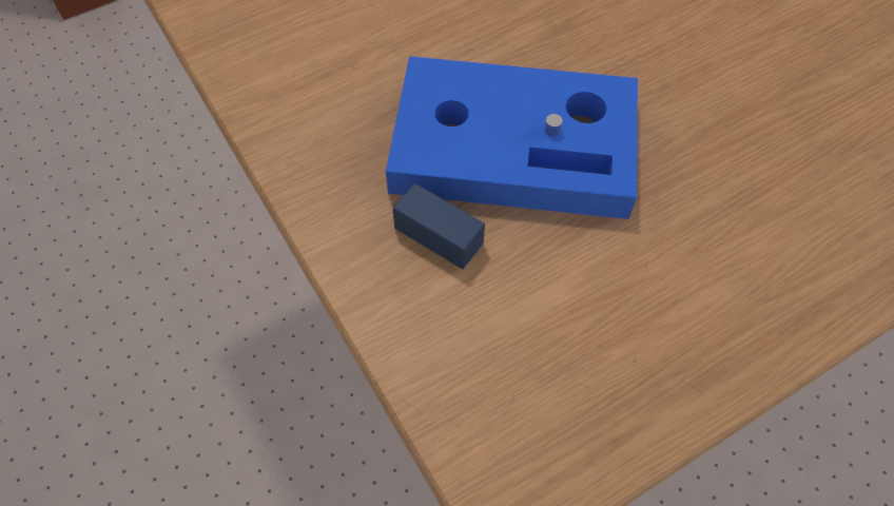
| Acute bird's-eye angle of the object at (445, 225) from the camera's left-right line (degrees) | 35° |
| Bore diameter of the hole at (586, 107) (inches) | 1.2 inches |
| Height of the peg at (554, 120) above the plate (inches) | 0.5 inches |
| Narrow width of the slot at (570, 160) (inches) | 0.7 inches |
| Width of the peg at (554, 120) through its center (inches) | 0.5 inches |
